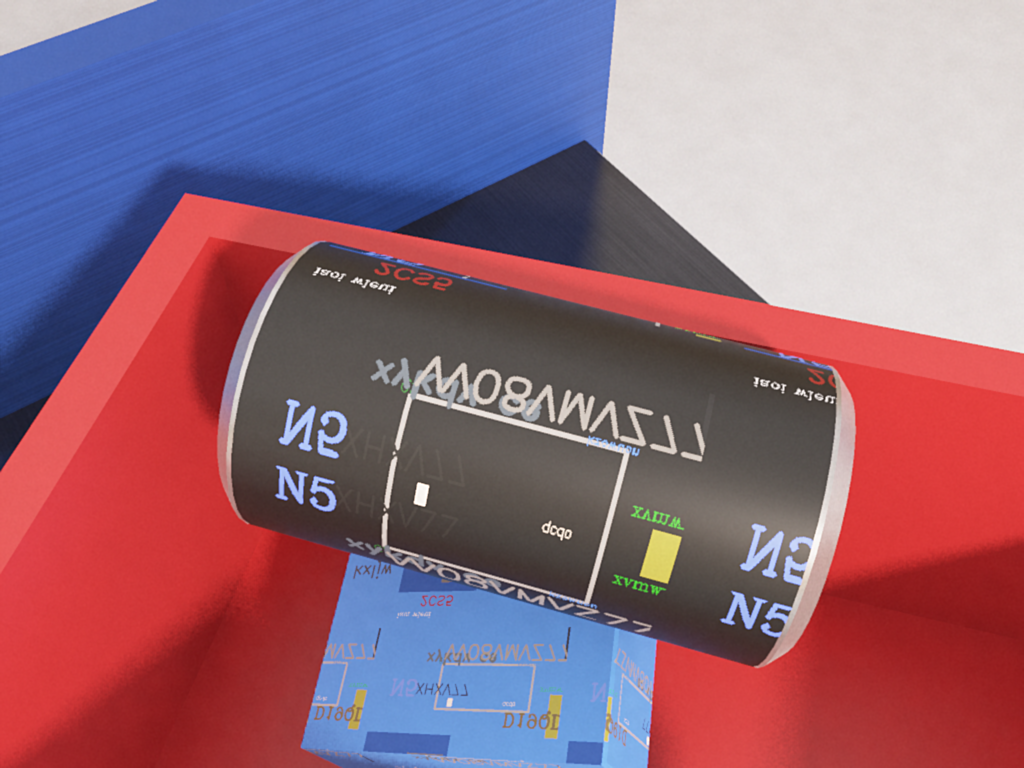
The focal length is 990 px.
<question>Please determine how far apart point (400,497) and the can at (539,449) are. (Unit: centimeters)</question>
<answer>2.9 cm</answer>
<question>Along the viewing direction, how far away is point (794,751)?
1: 13.7 cm 2: 29.4 cm 3: 63.4 cm</question>
<answer>2</answer>
<question>closer to camera: point (486,704) or the can at (539,449)?
1: point (486,704) 2: the can at (539,449)</question>
<answer>2</answer>
<question>Can you tell me which is farther away, point (400,497) or point (855,483)?
1: point (400,497) 2: point (855,483)</question>
<answer>2</answer>
